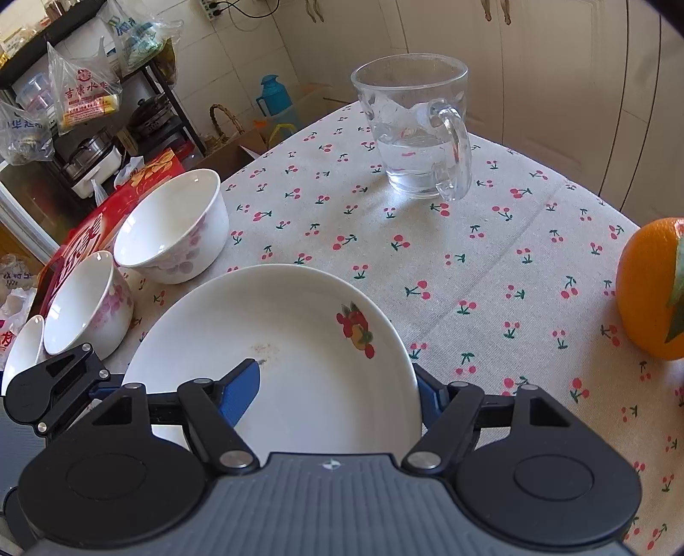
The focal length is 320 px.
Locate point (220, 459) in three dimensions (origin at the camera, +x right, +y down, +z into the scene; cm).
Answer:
(-2.2, 3.3, 5.5)

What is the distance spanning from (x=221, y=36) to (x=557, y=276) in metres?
1.721

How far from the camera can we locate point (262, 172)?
313mm

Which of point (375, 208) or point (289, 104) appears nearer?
point (375, 208)

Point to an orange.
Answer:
(654, 291)

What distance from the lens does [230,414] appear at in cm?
10.0

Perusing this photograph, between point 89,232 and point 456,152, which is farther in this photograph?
point 89,232

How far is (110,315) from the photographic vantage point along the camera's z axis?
0.691 ft

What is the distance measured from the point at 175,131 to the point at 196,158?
0.159m

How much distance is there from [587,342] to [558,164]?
0.904 metres

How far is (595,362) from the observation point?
0.433 feet

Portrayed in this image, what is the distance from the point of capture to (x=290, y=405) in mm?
148

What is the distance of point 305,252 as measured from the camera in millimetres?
233

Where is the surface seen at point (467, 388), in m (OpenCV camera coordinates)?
(0.042, 0.029, 0.089)

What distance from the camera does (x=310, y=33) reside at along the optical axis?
1.122 m

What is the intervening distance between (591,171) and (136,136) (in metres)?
1.684

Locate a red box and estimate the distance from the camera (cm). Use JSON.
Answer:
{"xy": [86, 231], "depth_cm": 48.0}

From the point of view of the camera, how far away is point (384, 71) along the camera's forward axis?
19.2 cm

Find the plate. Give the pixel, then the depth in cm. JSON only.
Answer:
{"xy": [299, 342], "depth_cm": 16.3}

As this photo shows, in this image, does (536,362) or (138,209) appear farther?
(138,209)
